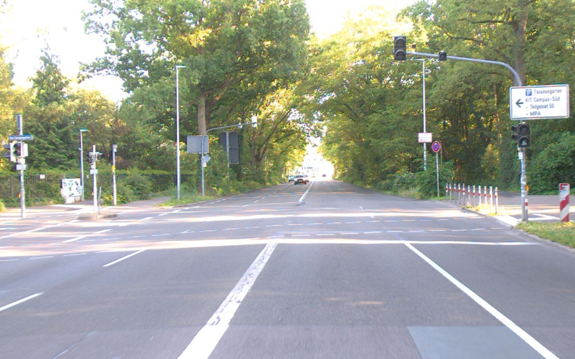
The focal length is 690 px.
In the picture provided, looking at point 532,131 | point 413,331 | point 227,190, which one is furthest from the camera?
point 227,190

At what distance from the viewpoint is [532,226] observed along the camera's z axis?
1841cm

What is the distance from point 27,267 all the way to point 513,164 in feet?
123

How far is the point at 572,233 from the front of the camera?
15924 mm

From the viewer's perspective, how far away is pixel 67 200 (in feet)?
146

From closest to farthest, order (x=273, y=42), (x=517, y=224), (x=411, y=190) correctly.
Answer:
(x=517, y=224)
(x=411, y=190)
(x=273, y=42)

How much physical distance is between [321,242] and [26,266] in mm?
6219

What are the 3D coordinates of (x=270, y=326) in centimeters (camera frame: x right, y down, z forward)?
(-16, 142, 705)

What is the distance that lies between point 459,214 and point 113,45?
35.9m

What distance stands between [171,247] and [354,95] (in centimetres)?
5601

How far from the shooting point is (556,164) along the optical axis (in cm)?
3887

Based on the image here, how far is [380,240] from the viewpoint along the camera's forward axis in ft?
54.3

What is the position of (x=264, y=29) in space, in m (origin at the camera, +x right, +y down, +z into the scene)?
(-1.67, -10.63, 51.60)

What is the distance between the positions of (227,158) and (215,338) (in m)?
57.9

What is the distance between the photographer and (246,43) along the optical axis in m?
51.3

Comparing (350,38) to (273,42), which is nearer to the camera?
(273,42)

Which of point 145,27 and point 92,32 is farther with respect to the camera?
point 92,32

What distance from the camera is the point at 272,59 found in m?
61.0

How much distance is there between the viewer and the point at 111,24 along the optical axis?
54.7 m

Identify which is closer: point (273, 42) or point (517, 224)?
point (517, 224)

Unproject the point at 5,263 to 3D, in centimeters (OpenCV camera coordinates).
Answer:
(-595, 170, 1518)

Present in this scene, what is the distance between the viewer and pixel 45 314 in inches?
337

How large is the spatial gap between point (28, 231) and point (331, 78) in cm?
4588
